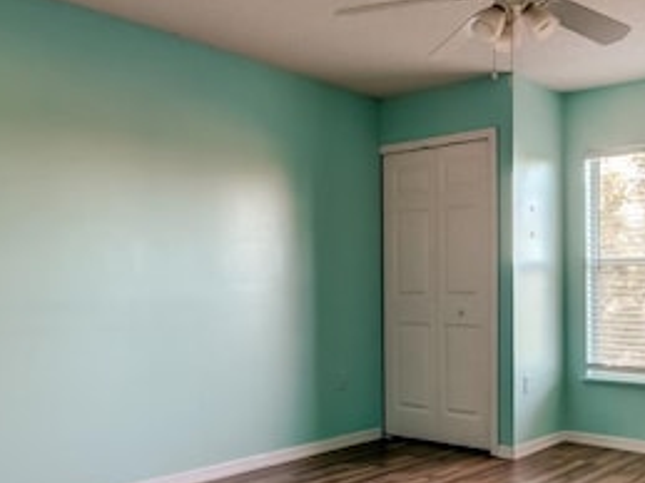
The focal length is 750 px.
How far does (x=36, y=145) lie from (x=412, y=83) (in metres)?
2.68

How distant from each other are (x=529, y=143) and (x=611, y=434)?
7.02ft

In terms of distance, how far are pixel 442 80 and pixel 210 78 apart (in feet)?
5.50

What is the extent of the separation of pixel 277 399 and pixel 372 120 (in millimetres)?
2243

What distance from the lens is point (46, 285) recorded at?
3734 millimetres

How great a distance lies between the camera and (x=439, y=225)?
211 inches

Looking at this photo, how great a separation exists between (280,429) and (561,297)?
7.45 ft

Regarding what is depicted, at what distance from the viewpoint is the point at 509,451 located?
4.92 m

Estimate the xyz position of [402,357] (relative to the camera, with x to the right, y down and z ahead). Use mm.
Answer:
(606, 866, 5560)

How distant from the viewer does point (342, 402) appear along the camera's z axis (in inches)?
210

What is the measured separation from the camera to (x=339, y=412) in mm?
5327

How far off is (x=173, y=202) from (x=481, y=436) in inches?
103

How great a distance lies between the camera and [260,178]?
15.9 ft

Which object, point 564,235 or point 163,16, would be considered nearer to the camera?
point 163,16

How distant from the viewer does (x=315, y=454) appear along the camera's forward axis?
5074 millimetres

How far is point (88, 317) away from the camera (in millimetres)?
3895

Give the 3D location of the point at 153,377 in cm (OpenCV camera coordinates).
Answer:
(-93, 75, 418)

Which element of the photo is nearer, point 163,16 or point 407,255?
point 163,16

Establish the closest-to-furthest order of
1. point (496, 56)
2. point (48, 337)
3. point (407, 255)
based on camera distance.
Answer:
point (48, 337) < point (496, 56) < point (407, 255)

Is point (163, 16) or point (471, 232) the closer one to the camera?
point (163, 16)

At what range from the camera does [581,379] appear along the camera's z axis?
5360mm

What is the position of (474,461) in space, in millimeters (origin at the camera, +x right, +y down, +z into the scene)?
(999, 1436, 4829)

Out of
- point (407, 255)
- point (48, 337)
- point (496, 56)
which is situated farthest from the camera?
point (407, 255)
